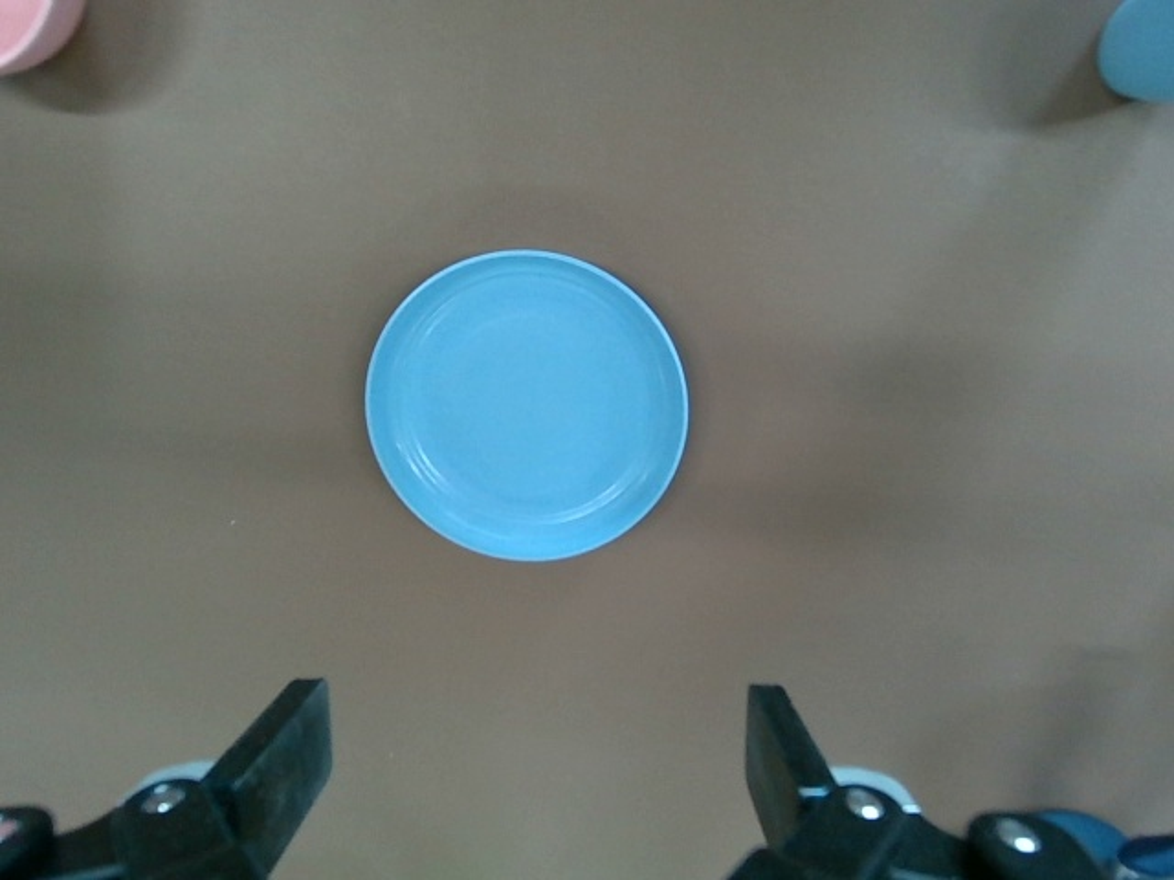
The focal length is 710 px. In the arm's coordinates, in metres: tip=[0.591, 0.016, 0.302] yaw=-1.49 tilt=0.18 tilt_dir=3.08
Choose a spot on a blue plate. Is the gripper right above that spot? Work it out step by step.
Blue plate: pixel (527, 398)
Going straight down, the gripper lands at: (581, 398)
Error right in the picture: about -0.035 m
Error up in the picture: about 0.000 m
Picture right, in the arm's axes = (cos(yaw), sin(yaw)) = (cos(-1.49), sin(-1.49)) = (0.081, -0.997)
Picture up, in the arm's axes = (-sin(yaw), cos(yaw)) = (0.997, 0.081)
Move = error right * picture right + error up * picture up = -0.035 * (0.081, -0.997) + 0.000 * (0.997, 0.081) = (-0.003, 0.035) m
Target = tip + move = (0.591, 0.016) + (-0.003, 0.035) = (0.588, 0.051) m
Distance to move = sqrt((-0.003)^2 + 0.035^2) = 0.035 m
Lined up (within 0.02 m)? 0.035 >= 0.02, so no
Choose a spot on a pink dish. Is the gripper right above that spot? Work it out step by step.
Pink dish: pixel (30, 46)
Going straight down, the gripper lands at: (581, 398)
Error right in the picture: about -0.274 m
Error up in the picture: about 0.195 m
Picture right, in the arm's axes = (cos(yaw), sin(yaw)) = (cos(-1.49), sin(-1.49)) = (0.081, -0.997)
Picture up, in the arm's axes = (-sin(yaw), cos(yaw)) = (0.997, 0.081)
Move = error right * picture right + error up * picture up = -0.274 * (0.081, -0.997) + 0.195 * (0.997, 0.081) = (0.172, 0.289) m
Target = tip + move = (0.591, 0.016) + (0.172, 0.289) = (0.763, 0.305) m
Distance to move = sqrt(0.172^2 + 0.289^2) = 0.336 m
Lined up (within 0.02 m)? 0.336 >= 0.02, so no
